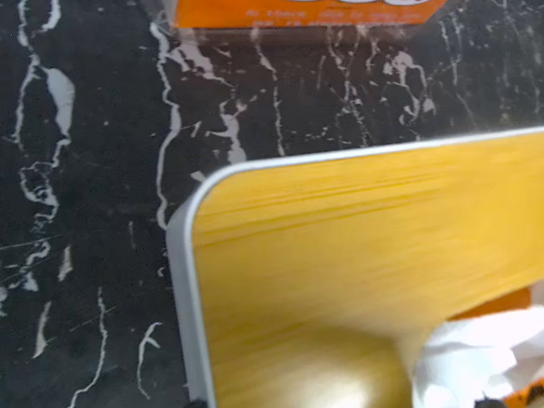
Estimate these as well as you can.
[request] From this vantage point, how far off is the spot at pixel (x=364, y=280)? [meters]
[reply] 0.104
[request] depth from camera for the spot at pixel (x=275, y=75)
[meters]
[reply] 0.212
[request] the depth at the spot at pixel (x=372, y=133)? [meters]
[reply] 0.224
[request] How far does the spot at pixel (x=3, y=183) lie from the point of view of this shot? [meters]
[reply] 0.173
